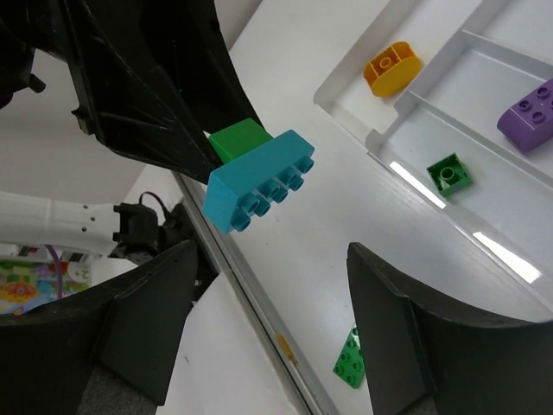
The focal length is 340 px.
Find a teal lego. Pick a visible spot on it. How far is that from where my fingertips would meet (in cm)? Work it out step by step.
Where the fingertips would meet: at (270, 248), depth ≈ 14.9 cm
Teal lego: at (257, 179), depth ≈ 16.3 cm
Ahead = object depth - fingertip depth = 16.3 - 14.9 = 1.4 cm
Right of the fingertips ≈ -0.7 cm
Down from the fingertips ≈ -3.1 cm
Distance = √(ahead² + right² + down²) = √(1.4² + (-0.7)² + (-3.1)²) = 3.5 cm
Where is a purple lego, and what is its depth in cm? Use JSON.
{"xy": [527, 123], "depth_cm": 29.0}
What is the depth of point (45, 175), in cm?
70.2
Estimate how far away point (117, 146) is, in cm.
19.5
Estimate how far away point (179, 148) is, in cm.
18.1
